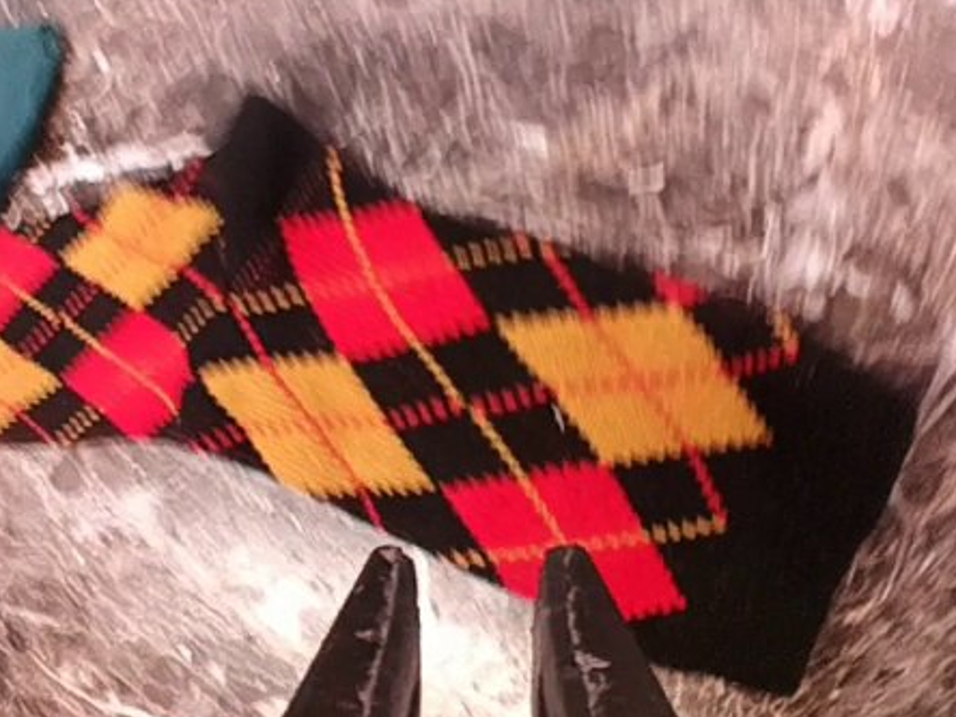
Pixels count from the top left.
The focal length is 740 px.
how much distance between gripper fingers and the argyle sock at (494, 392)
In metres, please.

Close to 0.083 metres.

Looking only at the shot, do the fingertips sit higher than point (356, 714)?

Yes.

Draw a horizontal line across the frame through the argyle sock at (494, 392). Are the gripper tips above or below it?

The gripper tips appear below the argyle sock at (494, 392) in the frame.

